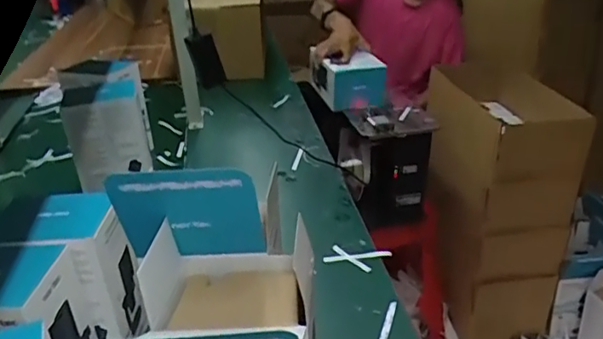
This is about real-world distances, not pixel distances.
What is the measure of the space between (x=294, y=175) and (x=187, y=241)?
0.65m

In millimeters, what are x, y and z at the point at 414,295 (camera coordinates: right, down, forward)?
(384, 430, 1895)

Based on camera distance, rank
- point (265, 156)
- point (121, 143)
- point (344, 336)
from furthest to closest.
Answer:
1. point (265, 156)
2. point (121, 143)
3. point (344, 336)

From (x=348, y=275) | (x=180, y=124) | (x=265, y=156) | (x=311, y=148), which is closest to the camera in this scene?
(x=348, y=275)

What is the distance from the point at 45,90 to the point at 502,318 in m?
1.62

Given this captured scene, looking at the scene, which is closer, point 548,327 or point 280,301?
point 280,301

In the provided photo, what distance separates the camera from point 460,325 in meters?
1.67

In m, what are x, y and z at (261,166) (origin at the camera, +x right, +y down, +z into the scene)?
(-0.108, -0.008, 1.489)

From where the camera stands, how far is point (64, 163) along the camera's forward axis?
1.32 meters

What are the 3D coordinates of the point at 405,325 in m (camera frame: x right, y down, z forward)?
(0.157, 0.236, 0.841)

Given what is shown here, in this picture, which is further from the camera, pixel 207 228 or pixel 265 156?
pixel 265 156

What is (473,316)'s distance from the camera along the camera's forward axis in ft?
5.38

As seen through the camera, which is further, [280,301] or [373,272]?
[373,272]

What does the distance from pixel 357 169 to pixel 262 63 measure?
22.00 inches

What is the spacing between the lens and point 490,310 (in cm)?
161.4

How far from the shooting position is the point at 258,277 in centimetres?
61.9

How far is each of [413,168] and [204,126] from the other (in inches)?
22.68

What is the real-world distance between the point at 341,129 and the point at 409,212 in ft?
0.93

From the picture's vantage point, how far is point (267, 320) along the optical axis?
0.58m

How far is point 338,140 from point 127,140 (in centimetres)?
61.6

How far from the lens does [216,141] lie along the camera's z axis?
60.76 inches

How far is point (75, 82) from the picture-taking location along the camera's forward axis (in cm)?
126.3

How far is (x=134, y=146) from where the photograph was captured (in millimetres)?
1165
